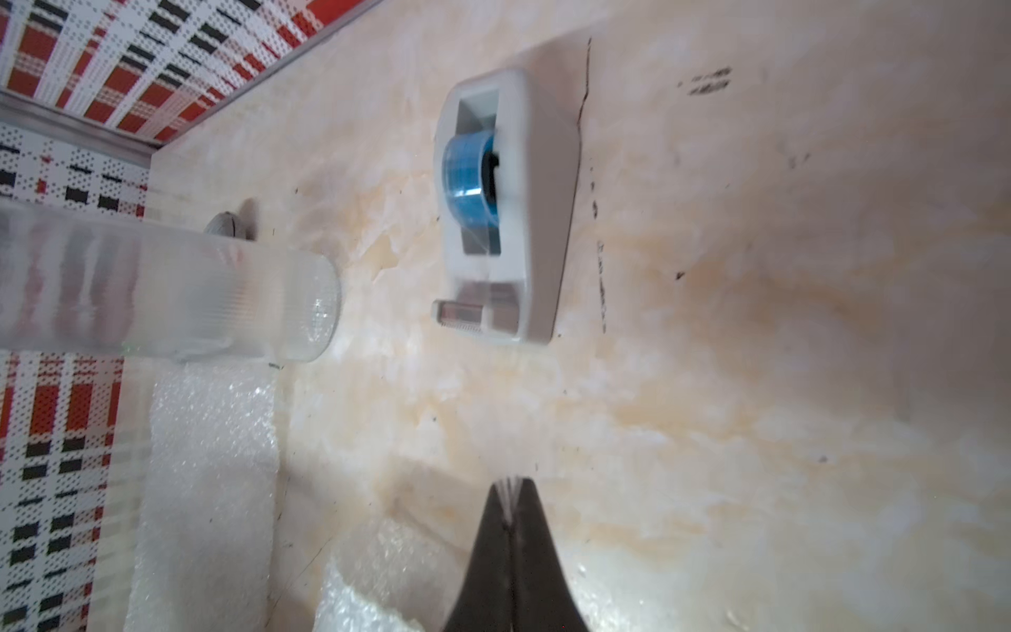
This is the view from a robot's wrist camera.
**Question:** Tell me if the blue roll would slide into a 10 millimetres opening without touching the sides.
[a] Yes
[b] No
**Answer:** b

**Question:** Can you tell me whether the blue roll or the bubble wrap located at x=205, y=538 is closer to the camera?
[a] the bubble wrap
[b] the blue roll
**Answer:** b

